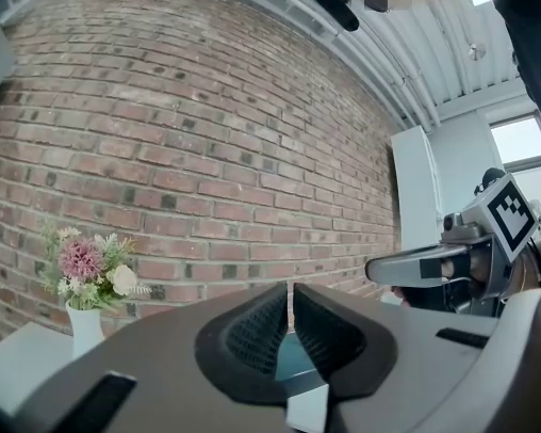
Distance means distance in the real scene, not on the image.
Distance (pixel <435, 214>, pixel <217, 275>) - 131cm
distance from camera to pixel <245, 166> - 52cm
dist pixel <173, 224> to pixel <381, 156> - 142cm
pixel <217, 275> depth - 46cm
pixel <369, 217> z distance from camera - 87cm
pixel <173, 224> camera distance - 41cm
